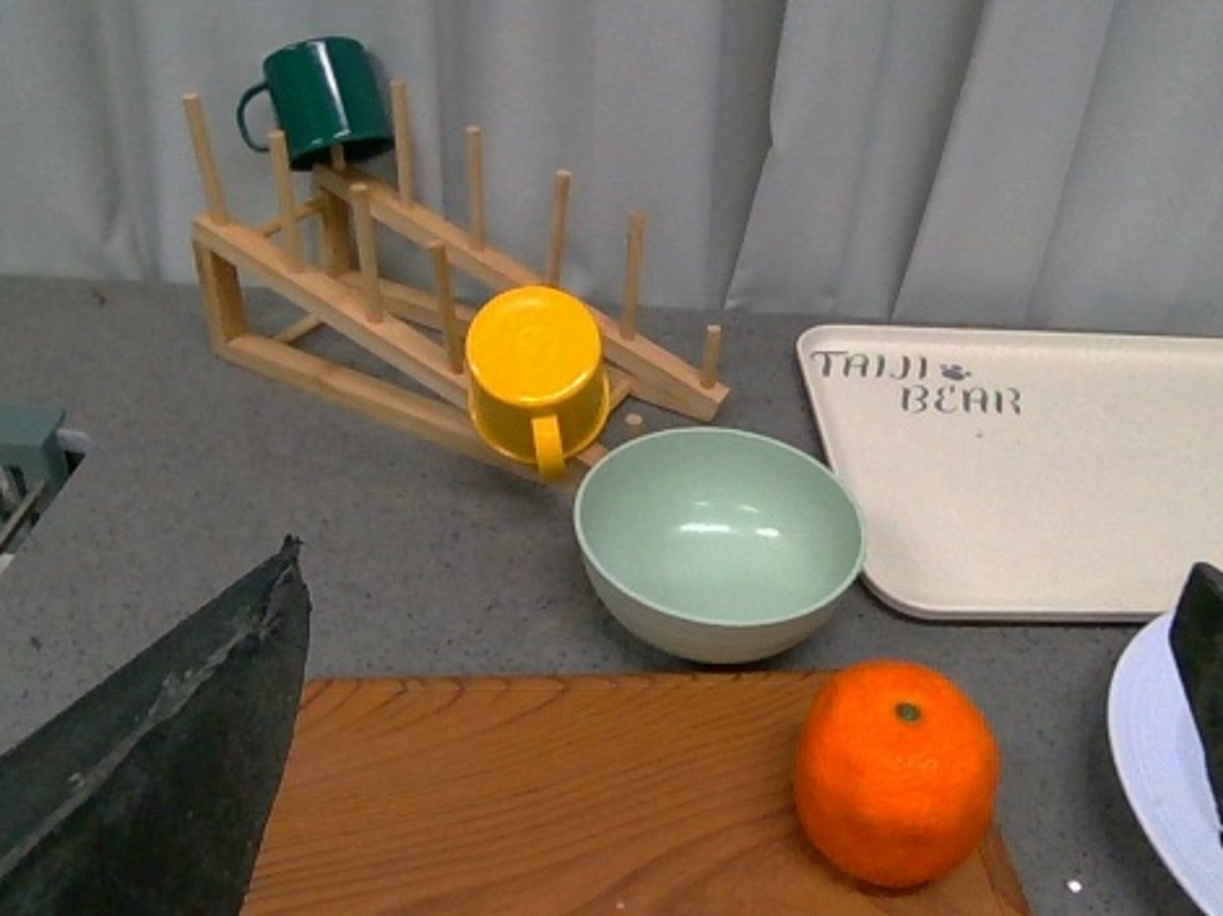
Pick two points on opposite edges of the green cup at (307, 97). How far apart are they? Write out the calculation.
True span ≈ 7.5 cm
Endpoints: (297, 41), (320, 159)
Apparent span = sqrt((320 - 297)^2 + (159 - 41)^2) = 120 px
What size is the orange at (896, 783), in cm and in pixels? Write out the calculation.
True span ≈ 7.7 cm
Endpoints: (896, 662), (896, 886)
Apparent span = 886 - 662 = 224 px
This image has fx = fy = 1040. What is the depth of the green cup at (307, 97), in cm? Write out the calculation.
Depth = focal length * true span / apparent span = 1040 * 7.5 / 120 = 65.0 cm
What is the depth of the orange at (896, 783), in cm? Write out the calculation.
Depth = focal length * true span / apparent span = 1040 * 7.7 / 224 = 35.8 cm
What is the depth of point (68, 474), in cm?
61.8
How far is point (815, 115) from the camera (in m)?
0.684
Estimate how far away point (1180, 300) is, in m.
0.766
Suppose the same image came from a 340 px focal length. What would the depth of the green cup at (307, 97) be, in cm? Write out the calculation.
Depth = focal length * true span / apparent span = 340 * 7.5 / 120 = 21.2 cm
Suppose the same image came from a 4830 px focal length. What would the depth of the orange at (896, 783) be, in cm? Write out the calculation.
Depth = focal length * true span / apparent span = 4830 * 7.7 / 224 = 166.0 cm
